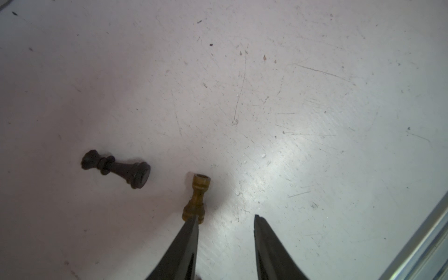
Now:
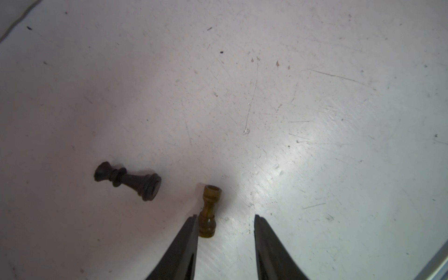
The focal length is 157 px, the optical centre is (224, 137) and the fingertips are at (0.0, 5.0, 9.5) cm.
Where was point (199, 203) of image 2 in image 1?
[189, 192]
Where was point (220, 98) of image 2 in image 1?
[210, 89]
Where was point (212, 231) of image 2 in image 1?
[201, 218]
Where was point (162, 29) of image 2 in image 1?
[152, 20]
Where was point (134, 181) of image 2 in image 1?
[123, 169]
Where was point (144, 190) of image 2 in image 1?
[132, 178]
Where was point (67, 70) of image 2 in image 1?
[54, 57]
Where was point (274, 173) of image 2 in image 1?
[262, 162]
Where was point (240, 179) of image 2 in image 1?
[229, 168]
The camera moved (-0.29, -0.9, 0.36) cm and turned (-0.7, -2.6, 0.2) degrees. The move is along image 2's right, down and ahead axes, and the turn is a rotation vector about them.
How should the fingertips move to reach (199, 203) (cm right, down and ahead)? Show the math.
Same point in image 1: (189, 192)
Lens distortion: small
With the camera's turn undone = (189, 192) rotated by (0.7, 2.6, -0.2) degrees = (197, 189)
Disparity in y = 189 - 203 = -14 px
Pixels from centre = 189 - 137 = 52 px
Depth = (focal length * move down - pixels from centre * move ahead) / disparity = (157 * (-0.9) - 52 * 0.36) / (-14) = (-141.3 - 18.72) / (-14) = -160.02 / (-14) = 11.4 cm
Right of the camera: about -1.8 cm
Down from the camera: about 4.5 cm
Offset = (right, down, depth) - fingertips = (-1.8, 4.5, 11.4) - (0.0, 5.0, 9.5) = (-1.8, -0.5, 1.9) cm
Between the fingers? no
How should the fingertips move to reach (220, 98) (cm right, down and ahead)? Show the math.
Same point in image 1: (210, 89)
Lens distortion: small
With the camera's turn undone = (210, 89) rotated by (0.7, 2.6, -0.2) degrees = (217, 87)
Disparity in y = 87 - 98 = -11 px
Pixels from centre = 87 - 137 = -50 px
Depth = (focal length * move down - pixels from centre * move ahead) / disparity = (157 * (-0.9) - (-50) * 0.36) / (-11) = (-141.3 - (-18)) / (-11) = -123.3 / (-11) = 11.2 cm
Right of the camera: about -0.3 cm
Down from the camera: about -2.6 cm
Offset = (right, down, depth) - fingertips = (-0.3, -2.6, 11.2) - (0.0, 5.0, 9.5) = (-0.3, -7.6, 1.7) cm
Between the fingers? no
